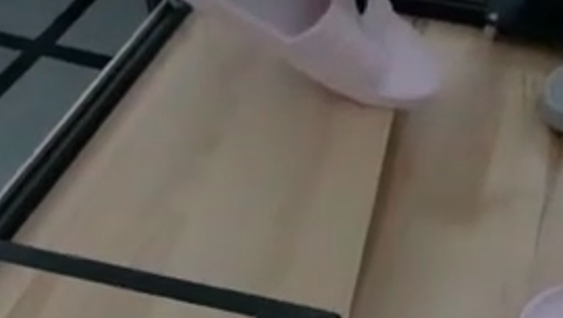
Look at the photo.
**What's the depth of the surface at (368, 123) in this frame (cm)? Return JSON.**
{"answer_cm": 55.9}

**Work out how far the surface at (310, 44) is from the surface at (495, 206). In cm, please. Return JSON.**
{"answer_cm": 19.6}

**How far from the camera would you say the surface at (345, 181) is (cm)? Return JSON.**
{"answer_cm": 51.3}

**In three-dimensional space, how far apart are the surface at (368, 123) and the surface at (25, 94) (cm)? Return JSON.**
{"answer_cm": 173.5}

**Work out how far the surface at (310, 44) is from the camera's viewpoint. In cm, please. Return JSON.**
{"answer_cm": 52.4}

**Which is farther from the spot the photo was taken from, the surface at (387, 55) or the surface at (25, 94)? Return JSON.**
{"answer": "surface at (25, 94)"}

